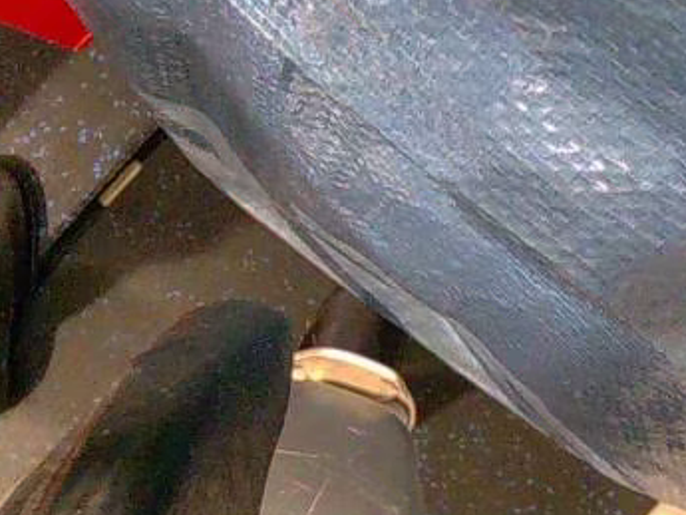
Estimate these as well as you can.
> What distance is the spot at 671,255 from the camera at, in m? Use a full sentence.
Along the camera's viewing axis, the spot at 671,255 is 0.092 metres out.
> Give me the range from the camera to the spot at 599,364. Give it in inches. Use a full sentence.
The range from the camera to the spot at 599,364 is 5.6 inches.
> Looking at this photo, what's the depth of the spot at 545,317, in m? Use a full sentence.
From where the picture was taken, the spot at 545,317 is about 0.141 metres away.
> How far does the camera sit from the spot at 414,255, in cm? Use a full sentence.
The estimated depth of the spot at 414,255 from the camera is 16.3 centimetres.
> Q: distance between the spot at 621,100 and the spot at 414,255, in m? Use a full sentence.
From the spot at 621,100 to the spot at 414,255 it is 0.087 metres.
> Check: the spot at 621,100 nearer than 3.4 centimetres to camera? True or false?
False
